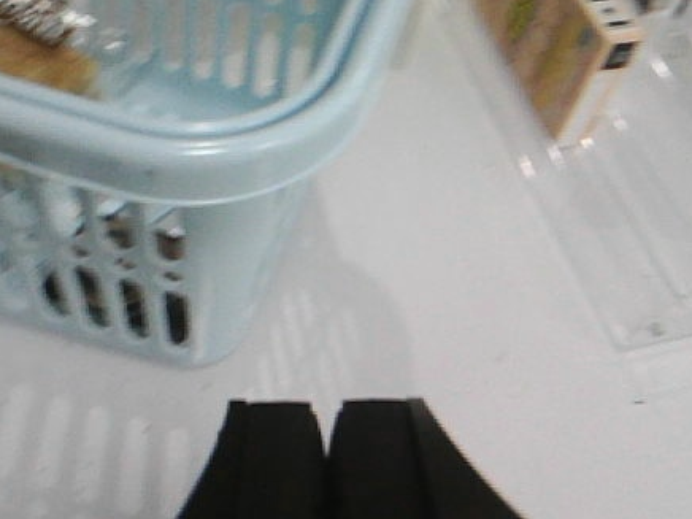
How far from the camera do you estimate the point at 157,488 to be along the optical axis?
343 mm

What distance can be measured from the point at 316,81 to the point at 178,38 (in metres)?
0.23

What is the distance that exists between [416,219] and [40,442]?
0.23 m

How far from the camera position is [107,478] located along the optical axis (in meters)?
0.34

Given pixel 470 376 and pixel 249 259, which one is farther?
pixel 470 376

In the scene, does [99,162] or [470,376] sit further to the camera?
[470,376]

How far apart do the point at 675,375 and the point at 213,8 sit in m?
0.31

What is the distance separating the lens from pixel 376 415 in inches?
4.40

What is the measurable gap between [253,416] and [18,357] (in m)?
0.30

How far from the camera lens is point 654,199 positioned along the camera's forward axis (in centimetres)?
48.6

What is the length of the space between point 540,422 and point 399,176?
166 mm

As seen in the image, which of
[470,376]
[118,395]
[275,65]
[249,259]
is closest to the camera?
[249,259]

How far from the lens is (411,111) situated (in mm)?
504

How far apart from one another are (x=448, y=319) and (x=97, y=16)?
0.858ft

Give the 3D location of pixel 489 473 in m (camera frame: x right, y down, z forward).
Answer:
(0.066, 0.099, 0.368)

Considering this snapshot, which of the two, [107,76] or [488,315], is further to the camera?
[107,76]

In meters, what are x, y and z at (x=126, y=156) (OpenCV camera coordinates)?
(-0.060, -0.028, 0.211)

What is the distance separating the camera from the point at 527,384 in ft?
1.30

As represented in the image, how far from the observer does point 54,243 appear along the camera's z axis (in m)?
0.30

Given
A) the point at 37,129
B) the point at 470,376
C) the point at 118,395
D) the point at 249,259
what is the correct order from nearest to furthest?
the point at 37,129
the point at 249,259
the point at 118,395
the point at 470,376

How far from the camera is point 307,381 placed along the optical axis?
0.38 metres

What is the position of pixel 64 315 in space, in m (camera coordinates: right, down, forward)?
(-0.130, 0.026, 0.357)

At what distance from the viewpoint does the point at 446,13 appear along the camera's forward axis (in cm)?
56.4
